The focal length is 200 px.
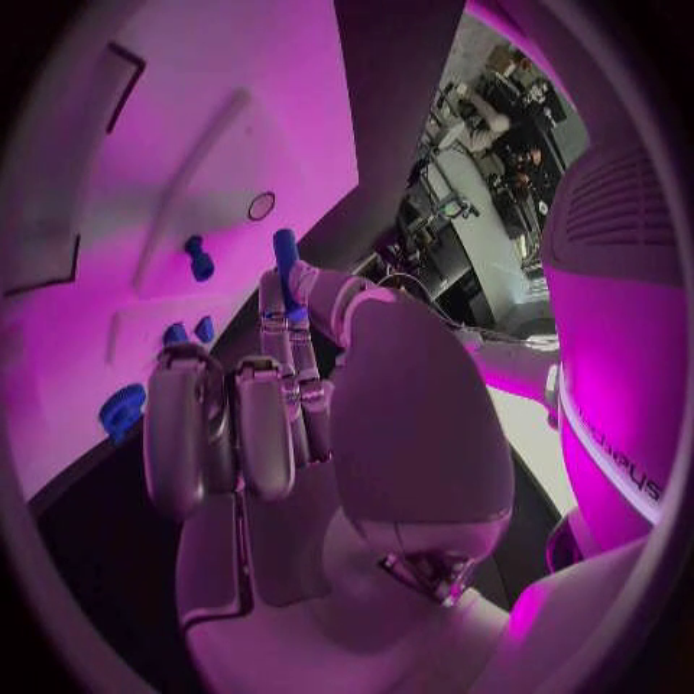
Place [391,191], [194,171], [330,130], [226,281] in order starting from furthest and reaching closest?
[391,191] → [226,281] → [330,130] → [194,171]

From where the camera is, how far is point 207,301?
0.16m

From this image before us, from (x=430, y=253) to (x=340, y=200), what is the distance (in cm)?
125.0

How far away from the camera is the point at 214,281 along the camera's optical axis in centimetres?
14.6

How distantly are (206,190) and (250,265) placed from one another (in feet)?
0.36

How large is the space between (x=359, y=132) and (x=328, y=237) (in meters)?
0.17

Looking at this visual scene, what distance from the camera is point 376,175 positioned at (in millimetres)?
212

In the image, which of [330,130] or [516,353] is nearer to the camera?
[330,130]

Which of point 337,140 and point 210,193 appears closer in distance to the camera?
point 210,193

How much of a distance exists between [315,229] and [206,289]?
14.4 cm

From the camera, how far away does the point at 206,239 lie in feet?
0.33

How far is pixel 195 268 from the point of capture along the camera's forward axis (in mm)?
91

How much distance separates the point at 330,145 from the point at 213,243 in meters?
0.10

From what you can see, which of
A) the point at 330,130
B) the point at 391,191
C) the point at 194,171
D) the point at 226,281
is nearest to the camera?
the point at 194,171

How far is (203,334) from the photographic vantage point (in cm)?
16.9

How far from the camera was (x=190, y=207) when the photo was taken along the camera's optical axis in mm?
73

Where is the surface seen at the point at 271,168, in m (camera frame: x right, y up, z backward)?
(-0.045, 0.089, -0.098)

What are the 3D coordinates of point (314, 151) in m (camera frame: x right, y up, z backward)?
(-0.021, 0.112, -0.113)

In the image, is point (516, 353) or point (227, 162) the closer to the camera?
point (227, 162)

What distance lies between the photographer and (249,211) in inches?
4.51

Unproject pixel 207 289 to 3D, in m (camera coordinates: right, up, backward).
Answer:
(-0.121, 0.039, -0.146)

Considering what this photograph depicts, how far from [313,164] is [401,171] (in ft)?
0.64

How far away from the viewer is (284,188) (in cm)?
12.3
